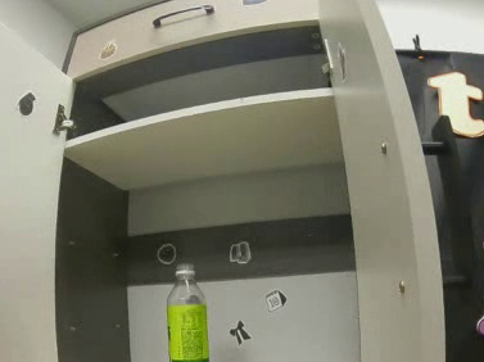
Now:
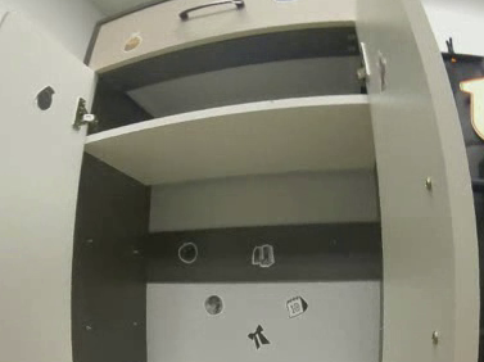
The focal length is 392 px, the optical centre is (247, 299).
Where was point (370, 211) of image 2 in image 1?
[340, 203]
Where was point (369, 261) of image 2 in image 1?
[342, 252]
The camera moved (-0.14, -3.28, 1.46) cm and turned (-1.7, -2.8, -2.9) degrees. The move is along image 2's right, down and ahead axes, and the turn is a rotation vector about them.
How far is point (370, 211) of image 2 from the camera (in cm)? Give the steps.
Same point in image 1: (340, 203)
Lens distortion: too large to triangulate
Depth ≈ 69.7 cm
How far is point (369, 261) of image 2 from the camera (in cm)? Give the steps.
Same point in image 1: (342, 252)
Lens distortion: too large to triangulate
Depth ≈ 70.0 cm
